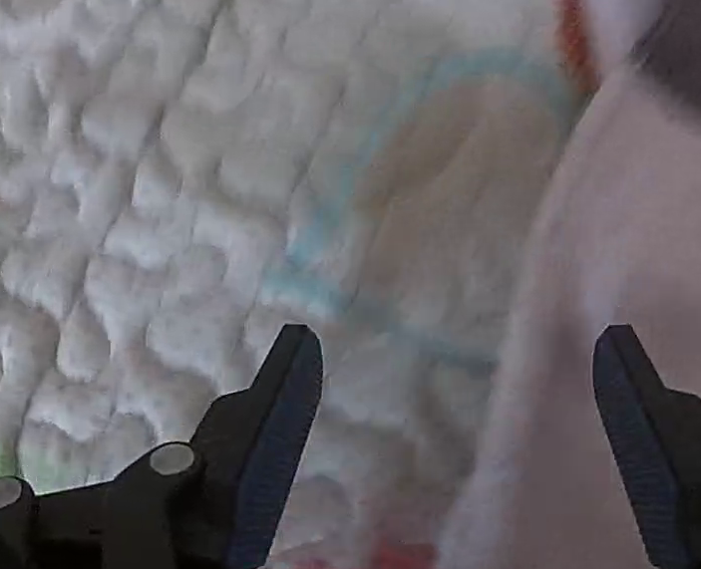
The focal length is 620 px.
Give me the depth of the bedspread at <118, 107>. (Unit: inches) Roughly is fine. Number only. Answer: 6
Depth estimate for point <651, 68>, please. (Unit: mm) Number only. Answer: 145
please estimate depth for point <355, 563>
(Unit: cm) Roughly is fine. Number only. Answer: 12
